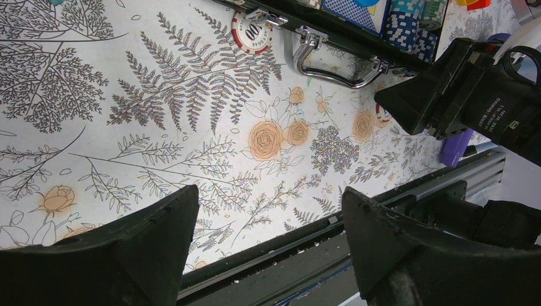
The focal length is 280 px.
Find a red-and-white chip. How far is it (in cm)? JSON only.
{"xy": [252, 35], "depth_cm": 24.3}
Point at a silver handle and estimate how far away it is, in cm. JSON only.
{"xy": [314, 37], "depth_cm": 24.3}
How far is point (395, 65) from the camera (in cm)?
30.7
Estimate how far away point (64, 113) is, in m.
0.184
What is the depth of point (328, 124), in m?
0.320
